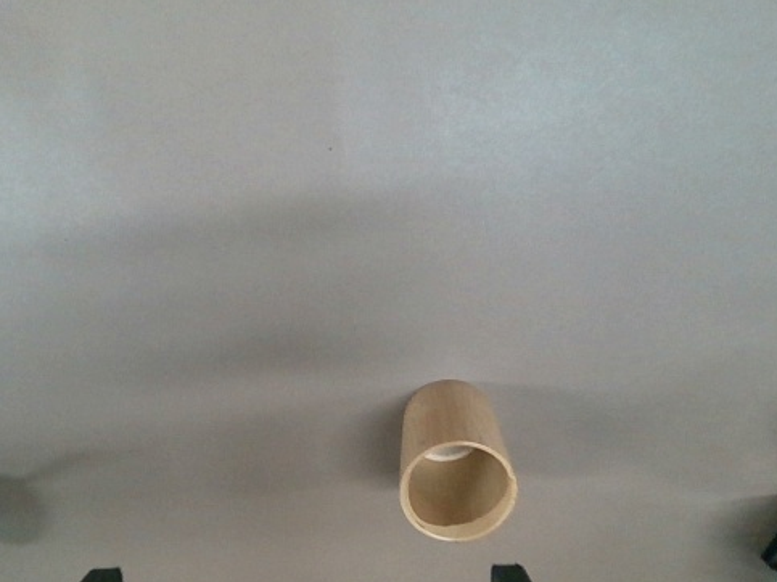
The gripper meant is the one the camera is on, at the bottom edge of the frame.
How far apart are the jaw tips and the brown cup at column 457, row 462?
388 mm

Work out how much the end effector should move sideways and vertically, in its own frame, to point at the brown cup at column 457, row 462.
right: 106 mm, down: 83 mm

